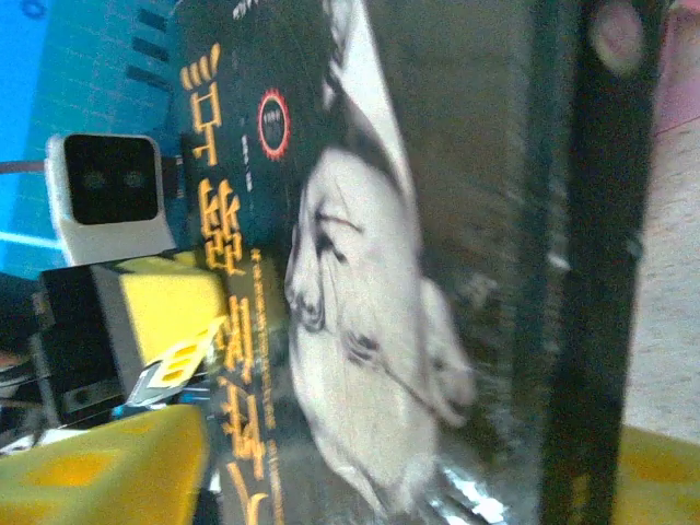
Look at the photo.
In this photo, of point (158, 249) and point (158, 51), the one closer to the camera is point (158, 249).
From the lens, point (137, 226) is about 21.4 centimetres away.
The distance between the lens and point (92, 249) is 20.4 centimetres.
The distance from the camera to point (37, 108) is 62.5 centimetres.
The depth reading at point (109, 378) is 18.5 centimetres.
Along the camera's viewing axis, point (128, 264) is 16.8 centimetres out.
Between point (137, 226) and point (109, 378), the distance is 7.5 centimetres.
